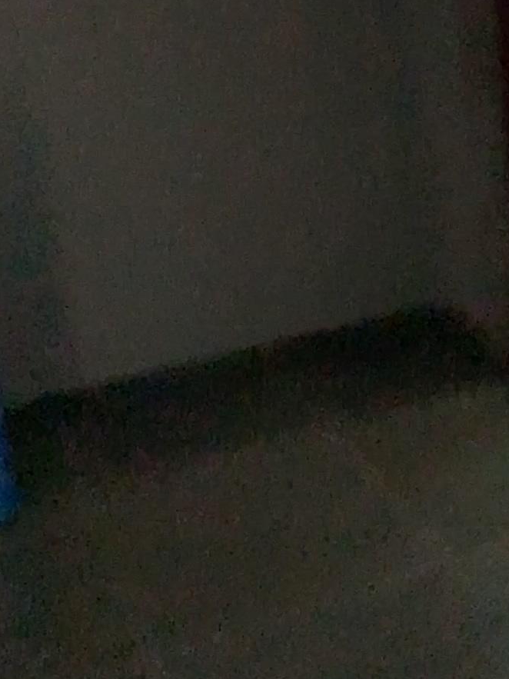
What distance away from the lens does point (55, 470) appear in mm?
3504

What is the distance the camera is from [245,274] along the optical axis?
397cm

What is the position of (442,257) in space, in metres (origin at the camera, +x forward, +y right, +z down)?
(4.00, 0.61, -0.26)

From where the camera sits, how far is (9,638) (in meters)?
2.76

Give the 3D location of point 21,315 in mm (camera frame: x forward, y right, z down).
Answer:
(3812, -701, -78)

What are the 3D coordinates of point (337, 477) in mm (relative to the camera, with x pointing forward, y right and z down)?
(3256, 219, 352)

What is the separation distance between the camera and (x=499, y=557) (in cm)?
275

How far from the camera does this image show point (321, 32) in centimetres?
381

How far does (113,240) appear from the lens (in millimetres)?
3819

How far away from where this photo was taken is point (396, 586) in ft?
8.88

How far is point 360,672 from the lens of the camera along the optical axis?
2.44 meters

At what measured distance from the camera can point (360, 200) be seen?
4019 mm
